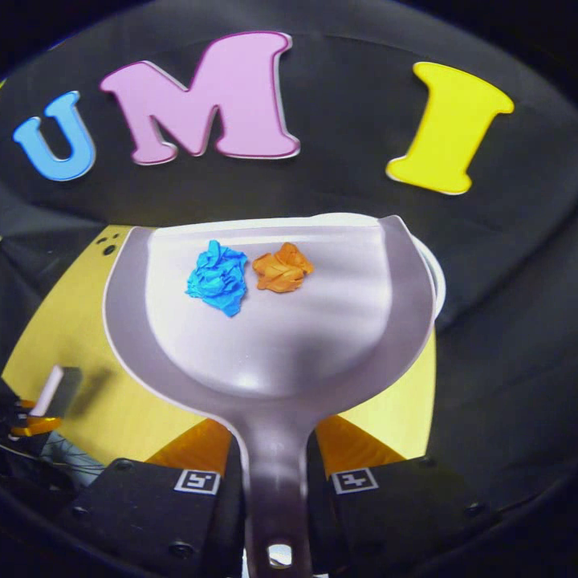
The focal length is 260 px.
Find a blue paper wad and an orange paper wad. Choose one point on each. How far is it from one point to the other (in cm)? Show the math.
Blue paper wad: at (218, 278), depth ≈ 17.5 cm
Orange paper wad: at (282, 267), depth ≈ 17.8 cm
Gap in the image plane ≈ 4.5 cm
Depth gap = 17.8 - 17.5 = 0.3 cm
Distance = sqrt(gap in the image plane^2 + depth gap^2) = sqrt(4.5^2 + 0.3^2) = 4.5 cm
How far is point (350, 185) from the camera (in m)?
0.441
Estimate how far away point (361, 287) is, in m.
0.172
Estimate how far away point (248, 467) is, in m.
0.079
